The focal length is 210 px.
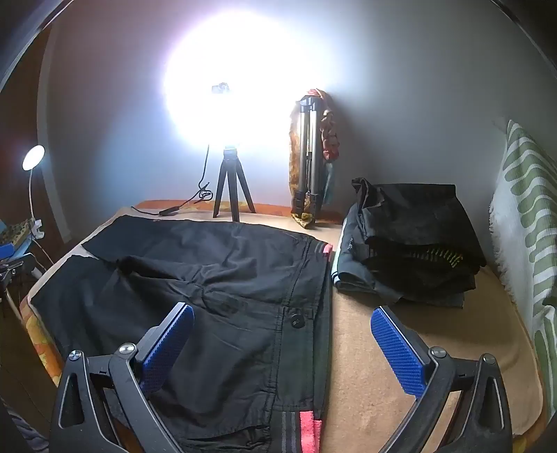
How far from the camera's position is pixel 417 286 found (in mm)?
254

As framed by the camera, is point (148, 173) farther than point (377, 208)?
Yes

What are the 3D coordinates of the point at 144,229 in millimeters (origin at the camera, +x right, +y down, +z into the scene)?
(-355, -27, 491)

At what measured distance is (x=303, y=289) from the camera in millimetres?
317

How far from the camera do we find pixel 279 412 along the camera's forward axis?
164 mm

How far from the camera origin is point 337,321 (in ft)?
0.913

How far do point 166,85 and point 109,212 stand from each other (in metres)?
0.732

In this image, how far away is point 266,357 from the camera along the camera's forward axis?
227 mm

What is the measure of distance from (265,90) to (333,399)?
2.021 ft

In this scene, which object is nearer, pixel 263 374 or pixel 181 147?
pixel 263 374

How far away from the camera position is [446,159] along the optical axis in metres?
0.414

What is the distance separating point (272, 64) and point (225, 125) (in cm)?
20.6

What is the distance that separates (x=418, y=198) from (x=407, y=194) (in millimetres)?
25

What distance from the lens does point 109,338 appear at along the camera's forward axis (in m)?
0.207

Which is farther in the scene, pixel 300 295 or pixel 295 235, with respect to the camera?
pixel 295 235

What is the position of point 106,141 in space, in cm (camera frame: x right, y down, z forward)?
(-75.3, -42.6, 63.7)

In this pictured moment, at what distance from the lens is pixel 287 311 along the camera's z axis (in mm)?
284

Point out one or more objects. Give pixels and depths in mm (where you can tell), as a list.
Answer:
- green-patterned pillow [522, 227]
- pink-lined waistband [308, 429]
- folded tripod [308, 157]: 474 mm
- bright light [232, 185]: 480 mm
- pants [209, 286]: 307 mm
